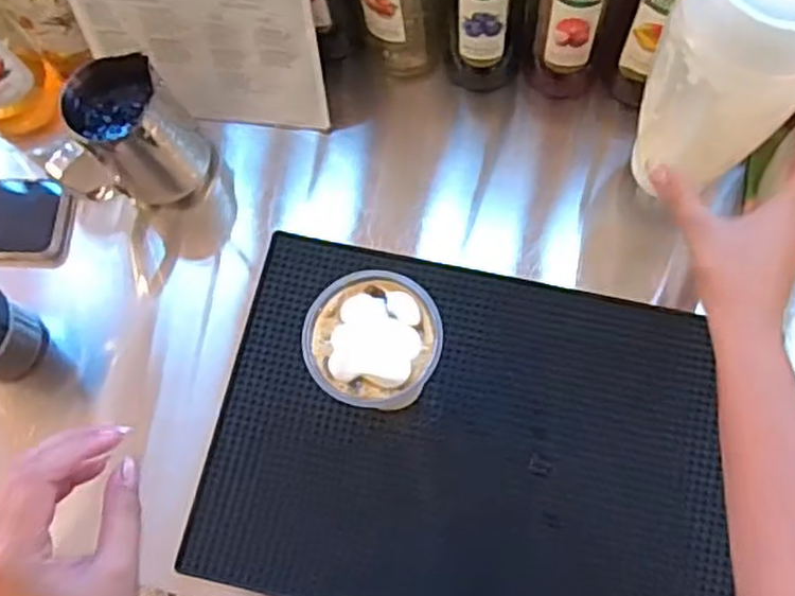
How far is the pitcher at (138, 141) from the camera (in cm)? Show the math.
Endpoints: (59, 152), (216, 152)
Physical size ≈ 13.5 cm
Size in the image = 216 − 59 = 157 px
Focal length ≈ 740 px
Distance from the camera = focal length × physical size / size in the image = 740 × 13.5 / 157 = 63.6 cm
